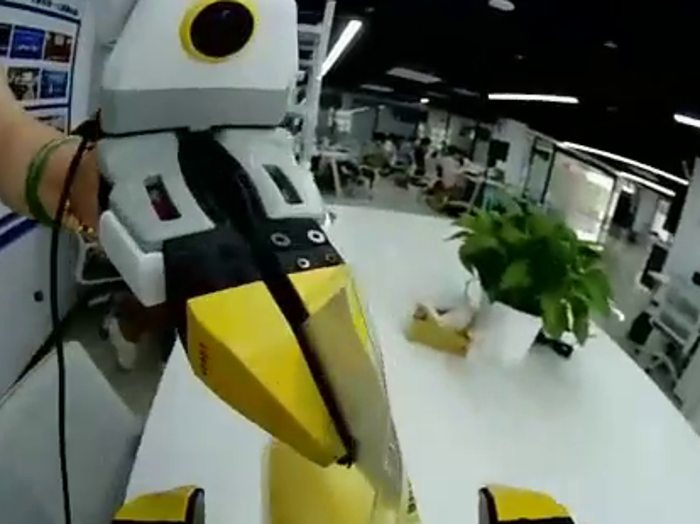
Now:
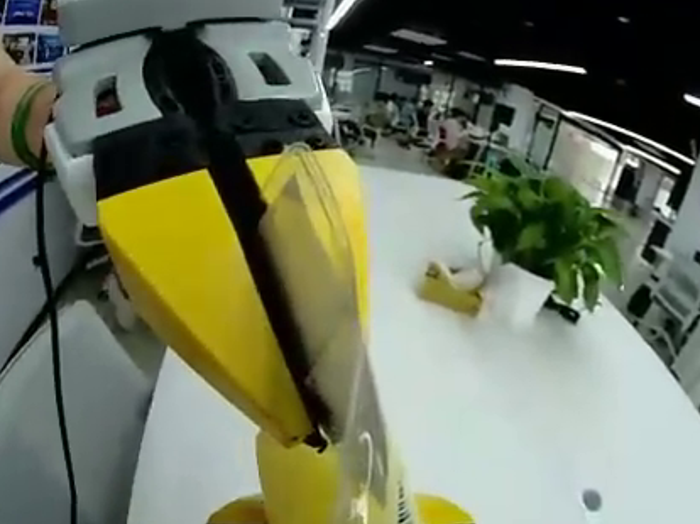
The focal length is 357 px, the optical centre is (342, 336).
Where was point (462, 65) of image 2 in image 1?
[457, 101]
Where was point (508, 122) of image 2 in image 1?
[503, 157]
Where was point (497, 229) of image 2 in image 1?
[483, 268]
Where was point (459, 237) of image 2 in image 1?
[448, 277]
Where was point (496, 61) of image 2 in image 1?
[490, 96]
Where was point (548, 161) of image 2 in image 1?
[545, 194]
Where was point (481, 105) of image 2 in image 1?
[477, 141]
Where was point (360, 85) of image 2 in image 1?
[359, 125]
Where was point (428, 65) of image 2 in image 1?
[424, 102]
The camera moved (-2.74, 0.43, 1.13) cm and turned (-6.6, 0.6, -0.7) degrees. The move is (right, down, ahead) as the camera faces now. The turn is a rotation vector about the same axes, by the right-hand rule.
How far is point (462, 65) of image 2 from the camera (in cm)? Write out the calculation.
Match in image 1: (457, 101)
Lens distortion: too large to triangulate
Depth ≈ 421.8 cm
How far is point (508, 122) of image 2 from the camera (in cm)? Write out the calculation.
Match in image 1: (503, 157)
Lens distortion: too large to triangulate
Depth ≈ 454.7 cm
